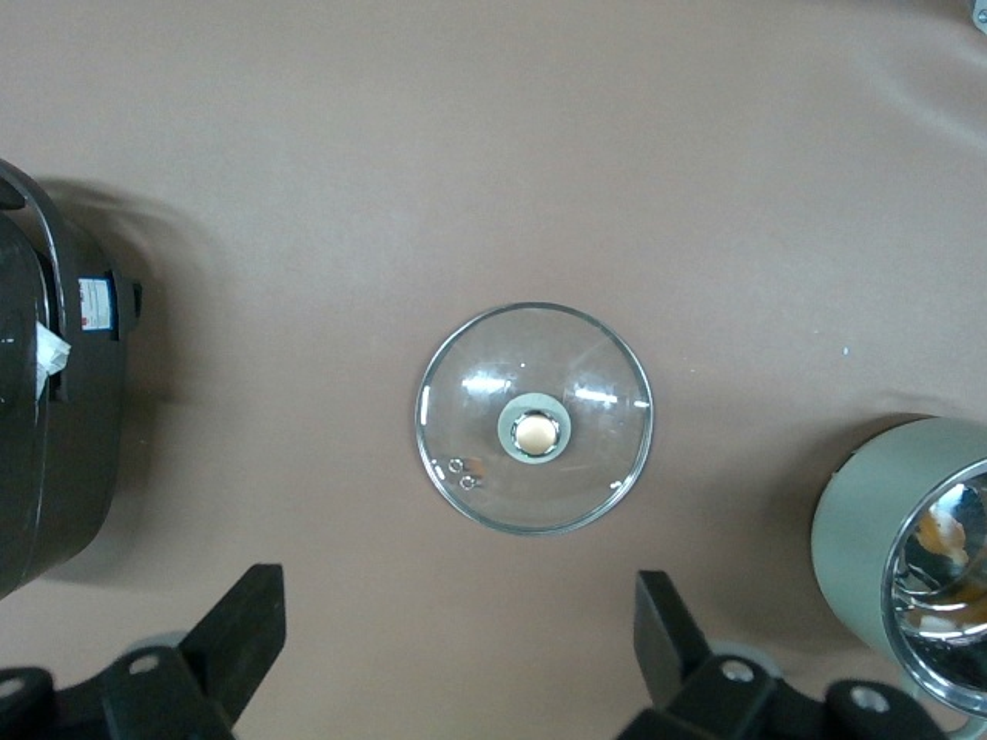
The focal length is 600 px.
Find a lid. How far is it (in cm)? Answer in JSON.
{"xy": [534, 418], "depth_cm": 55.6}
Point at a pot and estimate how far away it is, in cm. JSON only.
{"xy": [881, 526], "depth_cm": 50.4}
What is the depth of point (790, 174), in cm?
58.3
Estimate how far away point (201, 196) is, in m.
0.59
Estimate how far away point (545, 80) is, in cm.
57.7
